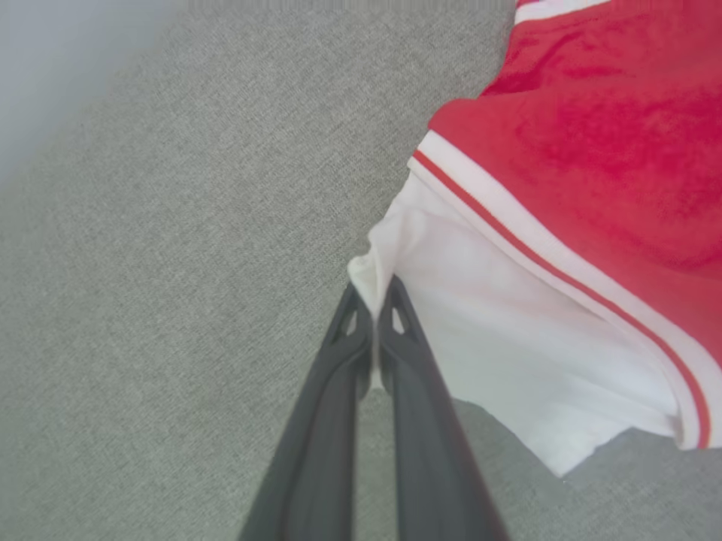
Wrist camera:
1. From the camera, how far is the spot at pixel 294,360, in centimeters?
16.9 cm.
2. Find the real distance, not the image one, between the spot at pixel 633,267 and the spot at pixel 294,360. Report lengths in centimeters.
14.6 cm.
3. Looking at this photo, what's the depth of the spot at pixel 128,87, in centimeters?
22.3 cm.
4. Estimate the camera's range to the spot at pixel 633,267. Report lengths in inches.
5.3 in.
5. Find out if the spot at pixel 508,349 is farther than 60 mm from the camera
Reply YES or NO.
YES.
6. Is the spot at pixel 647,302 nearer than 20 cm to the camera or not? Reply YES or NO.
YES.
